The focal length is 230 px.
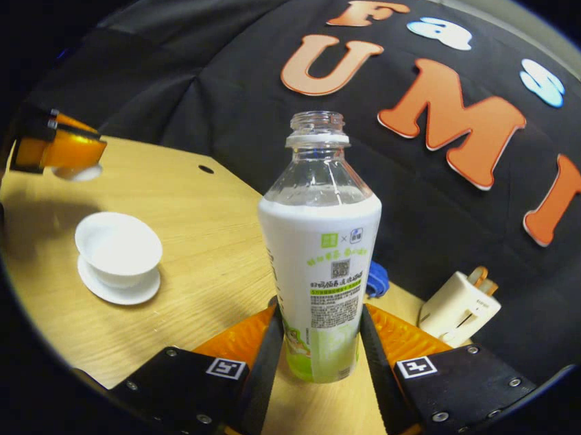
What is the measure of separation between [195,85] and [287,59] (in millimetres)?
305

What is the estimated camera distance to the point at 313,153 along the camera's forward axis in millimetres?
88

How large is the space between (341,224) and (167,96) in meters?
0.786

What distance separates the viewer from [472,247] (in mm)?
358

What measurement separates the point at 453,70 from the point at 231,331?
670 millimetres

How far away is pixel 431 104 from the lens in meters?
0.355

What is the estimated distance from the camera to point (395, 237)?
44.6 centimetres

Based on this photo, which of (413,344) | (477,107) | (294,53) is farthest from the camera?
(294,53)

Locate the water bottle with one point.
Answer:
[320, 247]

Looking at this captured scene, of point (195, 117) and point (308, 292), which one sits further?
point (195, 117)

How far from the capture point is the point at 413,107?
378 mm

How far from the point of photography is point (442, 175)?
0.375 meters

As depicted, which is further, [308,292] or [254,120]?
[254,120]

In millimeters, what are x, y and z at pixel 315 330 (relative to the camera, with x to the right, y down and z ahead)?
(11, 66, 99)

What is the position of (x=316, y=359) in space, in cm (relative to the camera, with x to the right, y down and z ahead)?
(1.3, 9.9, 10.8)

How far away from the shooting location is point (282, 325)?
0.124m

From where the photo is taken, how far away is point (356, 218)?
0.077 meters

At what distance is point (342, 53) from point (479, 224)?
2.023 ft
